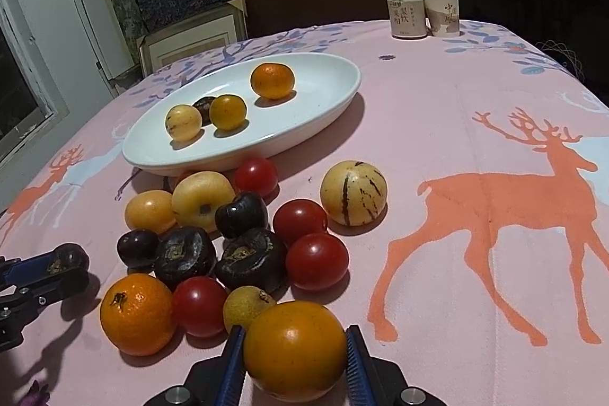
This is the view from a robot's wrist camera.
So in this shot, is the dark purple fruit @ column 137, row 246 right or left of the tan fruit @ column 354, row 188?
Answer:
left
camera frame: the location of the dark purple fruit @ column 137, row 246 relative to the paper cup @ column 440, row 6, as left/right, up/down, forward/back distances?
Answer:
13.8 inches left, 16.4 inches down, 8.0 inches back
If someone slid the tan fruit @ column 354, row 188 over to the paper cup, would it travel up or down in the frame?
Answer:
up
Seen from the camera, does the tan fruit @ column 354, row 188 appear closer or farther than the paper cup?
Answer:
closer
